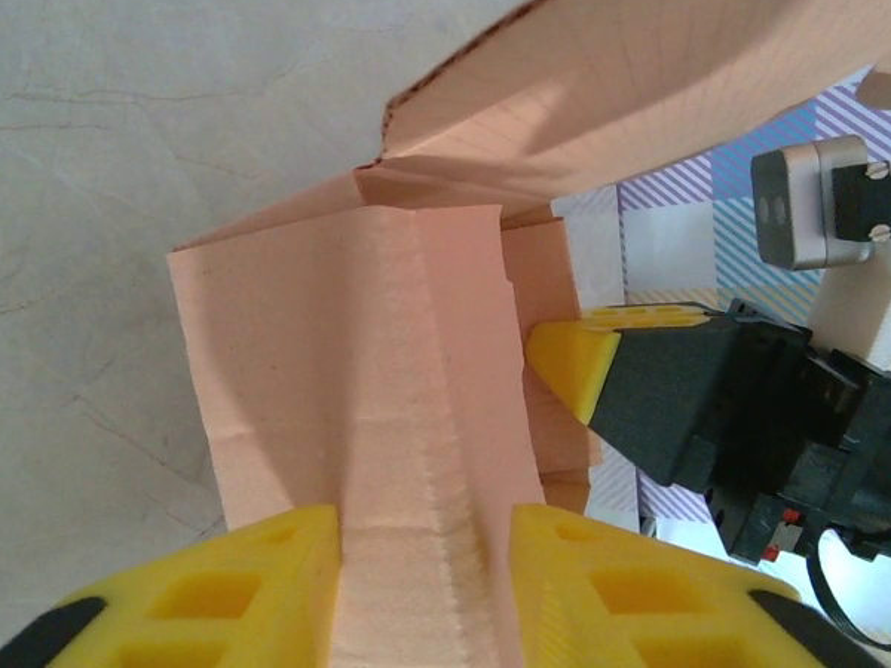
- In your own frame, how far and which ways do you need to move to touch the paper box near (x=357, y=315) (centimetres)?
- Left: 1cm, up: 3cm, forward: 1cm.
